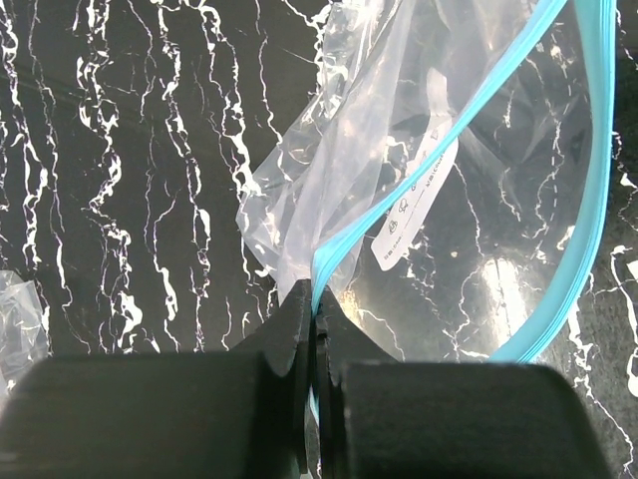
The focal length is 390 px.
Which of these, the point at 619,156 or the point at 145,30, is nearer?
the point at 619,156

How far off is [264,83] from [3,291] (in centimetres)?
36.5

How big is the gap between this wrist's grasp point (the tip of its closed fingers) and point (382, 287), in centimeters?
17.8

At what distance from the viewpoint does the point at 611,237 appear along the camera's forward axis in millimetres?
267

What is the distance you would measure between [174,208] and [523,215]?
31.0cm

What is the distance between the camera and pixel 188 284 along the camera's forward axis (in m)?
0.378

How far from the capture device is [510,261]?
28.7 centimetres

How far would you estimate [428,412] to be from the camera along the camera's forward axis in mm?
33

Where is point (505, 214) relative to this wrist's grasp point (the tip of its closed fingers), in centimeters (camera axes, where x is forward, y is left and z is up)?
(13.9, -14.0, 4.1)

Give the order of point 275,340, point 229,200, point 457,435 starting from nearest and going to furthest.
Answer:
point 457,435, point 275,340, point 229,200

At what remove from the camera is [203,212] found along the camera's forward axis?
1.223ft

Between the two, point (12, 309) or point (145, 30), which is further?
point (12, 309)

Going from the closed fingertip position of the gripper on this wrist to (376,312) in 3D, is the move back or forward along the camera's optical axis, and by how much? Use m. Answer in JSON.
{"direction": "forward", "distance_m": 0.171}

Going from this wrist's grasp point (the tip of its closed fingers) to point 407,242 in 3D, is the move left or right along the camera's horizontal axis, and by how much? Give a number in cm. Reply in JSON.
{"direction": "right", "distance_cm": 7.1}

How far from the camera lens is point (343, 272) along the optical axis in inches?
12.98

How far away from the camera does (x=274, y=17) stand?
348mm

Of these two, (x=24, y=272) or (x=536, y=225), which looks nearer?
(x=536, y=225)

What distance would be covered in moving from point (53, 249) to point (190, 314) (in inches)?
7.77

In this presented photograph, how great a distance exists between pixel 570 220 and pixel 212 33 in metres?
0.350

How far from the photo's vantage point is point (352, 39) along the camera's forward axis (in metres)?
0.326

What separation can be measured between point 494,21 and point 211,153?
10.48 inches

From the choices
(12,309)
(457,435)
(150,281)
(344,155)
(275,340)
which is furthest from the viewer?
(12,309)

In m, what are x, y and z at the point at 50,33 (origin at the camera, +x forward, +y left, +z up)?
(0.438, 0.308, 0.239)

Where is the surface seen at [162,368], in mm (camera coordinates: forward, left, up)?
(35, 14, -11)

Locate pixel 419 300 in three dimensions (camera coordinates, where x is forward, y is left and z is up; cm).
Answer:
(30.9, -7.8, -4.6)

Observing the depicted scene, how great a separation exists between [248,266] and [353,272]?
0.323 feet

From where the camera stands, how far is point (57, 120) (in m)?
0.436
